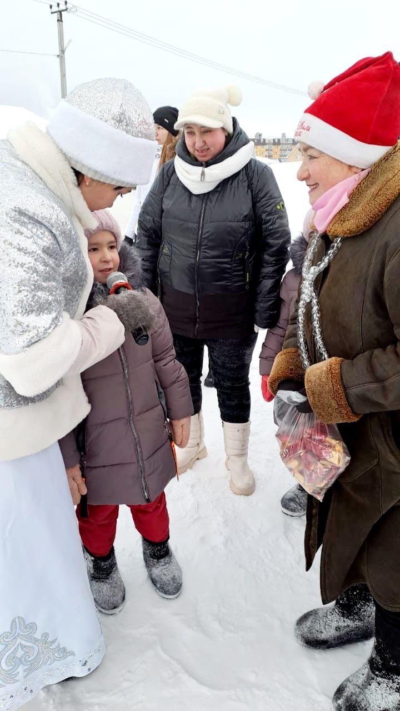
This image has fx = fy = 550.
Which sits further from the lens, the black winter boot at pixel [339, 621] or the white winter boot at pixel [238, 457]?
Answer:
white winter boot
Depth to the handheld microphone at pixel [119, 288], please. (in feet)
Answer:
4.9
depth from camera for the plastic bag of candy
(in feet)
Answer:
4.6
